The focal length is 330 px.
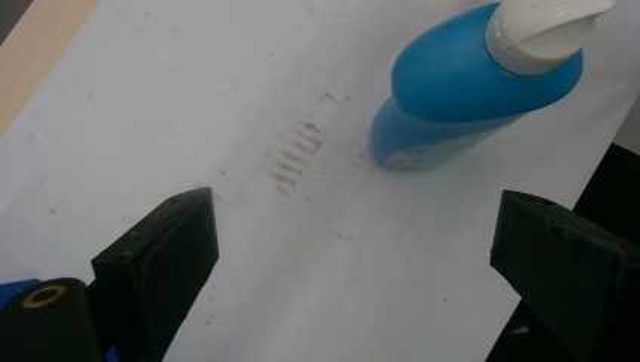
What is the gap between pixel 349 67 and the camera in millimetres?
316

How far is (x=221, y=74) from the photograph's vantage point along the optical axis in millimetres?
322

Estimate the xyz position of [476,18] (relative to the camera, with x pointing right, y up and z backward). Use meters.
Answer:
(0.068, 0.071, -0.141)

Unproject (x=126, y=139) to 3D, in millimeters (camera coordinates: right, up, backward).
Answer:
(-192, 41, -322)

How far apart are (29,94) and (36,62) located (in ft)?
0.112

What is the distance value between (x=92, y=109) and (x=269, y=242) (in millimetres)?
224

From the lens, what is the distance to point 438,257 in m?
0.294

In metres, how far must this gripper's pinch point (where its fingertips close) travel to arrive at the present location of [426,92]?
0.077

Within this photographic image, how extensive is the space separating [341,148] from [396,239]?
97 millimetres

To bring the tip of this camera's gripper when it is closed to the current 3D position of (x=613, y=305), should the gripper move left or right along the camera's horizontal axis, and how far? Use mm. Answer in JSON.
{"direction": "right", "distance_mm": 42}

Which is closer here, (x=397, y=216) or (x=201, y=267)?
(x=201, y=267)

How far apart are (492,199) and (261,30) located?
27.3cm

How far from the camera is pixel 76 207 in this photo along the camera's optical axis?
31.8cm

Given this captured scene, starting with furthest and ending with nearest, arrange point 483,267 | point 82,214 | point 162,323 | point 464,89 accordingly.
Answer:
1. point 82,214
2. point 483,267
3. point 464,89
4. point 162,323

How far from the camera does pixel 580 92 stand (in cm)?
30.2

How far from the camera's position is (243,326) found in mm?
297

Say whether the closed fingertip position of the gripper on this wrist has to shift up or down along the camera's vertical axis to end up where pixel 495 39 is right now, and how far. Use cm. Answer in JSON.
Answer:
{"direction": "up", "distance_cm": 6.4}

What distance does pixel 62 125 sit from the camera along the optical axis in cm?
32.7

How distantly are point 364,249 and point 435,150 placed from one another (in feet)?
0.386

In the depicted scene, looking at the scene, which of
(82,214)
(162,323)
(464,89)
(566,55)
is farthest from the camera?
(82,214)

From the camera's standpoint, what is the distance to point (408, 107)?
0.165 m

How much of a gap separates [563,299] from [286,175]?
10.10 inches

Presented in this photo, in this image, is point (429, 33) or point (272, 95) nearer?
point (429, 33)

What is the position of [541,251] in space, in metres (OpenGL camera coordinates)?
(0.050, -0.016, -0.074)

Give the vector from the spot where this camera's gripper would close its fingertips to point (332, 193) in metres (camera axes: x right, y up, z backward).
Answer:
(0.002, -0.004, -0.191)

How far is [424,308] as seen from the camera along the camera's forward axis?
290mm

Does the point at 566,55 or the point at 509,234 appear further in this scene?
the point at 566,55
